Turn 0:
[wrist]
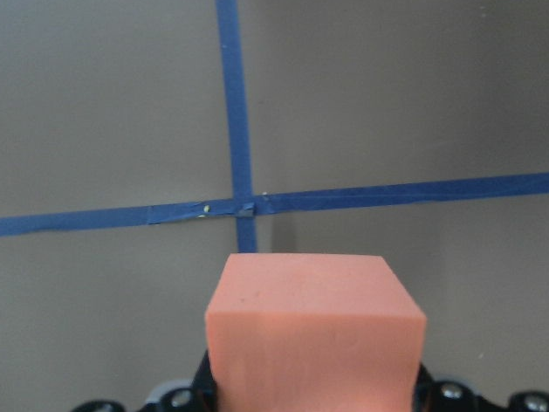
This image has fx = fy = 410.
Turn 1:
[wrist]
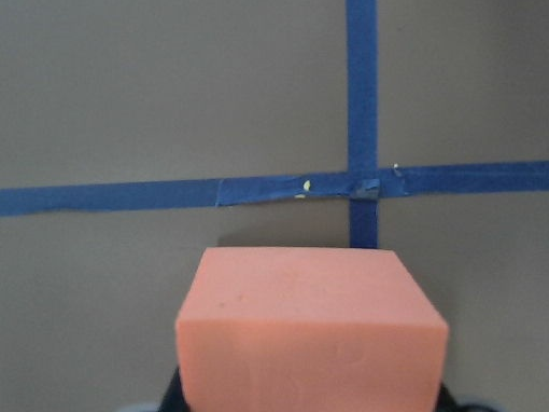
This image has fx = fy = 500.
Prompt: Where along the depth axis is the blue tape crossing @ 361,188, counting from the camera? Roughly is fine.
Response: 17 centimeters

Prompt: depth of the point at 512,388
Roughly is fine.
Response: 18 centimeters

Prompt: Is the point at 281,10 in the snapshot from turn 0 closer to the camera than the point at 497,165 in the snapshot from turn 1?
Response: No

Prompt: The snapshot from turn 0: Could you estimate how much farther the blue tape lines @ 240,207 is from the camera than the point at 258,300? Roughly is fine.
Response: 8 centimeters

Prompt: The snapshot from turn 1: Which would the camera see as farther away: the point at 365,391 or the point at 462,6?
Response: The point at 462,6

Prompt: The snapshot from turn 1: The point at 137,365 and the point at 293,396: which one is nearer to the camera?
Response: The point at 293,396

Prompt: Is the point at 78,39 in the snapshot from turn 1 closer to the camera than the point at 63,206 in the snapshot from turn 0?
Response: Yes

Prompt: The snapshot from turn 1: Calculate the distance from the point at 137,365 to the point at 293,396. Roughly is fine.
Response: 9 centimeters

